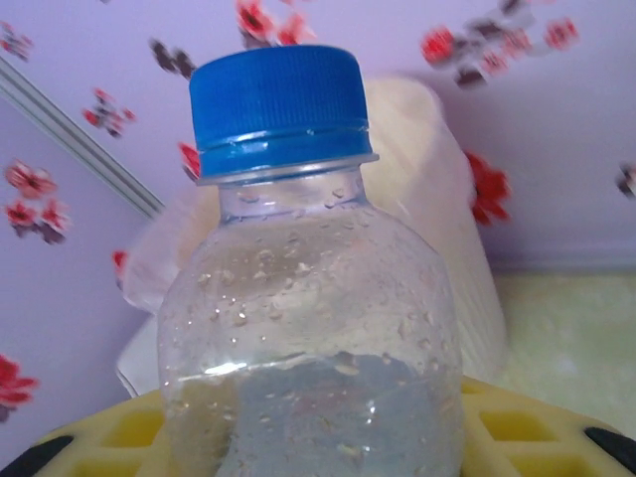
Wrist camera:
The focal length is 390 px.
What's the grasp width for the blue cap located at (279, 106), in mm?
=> around 22 millimeters
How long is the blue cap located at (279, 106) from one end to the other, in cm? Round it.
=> around 4 centimeters
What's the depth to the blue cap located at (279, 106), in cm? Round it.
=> around 7 centimeters
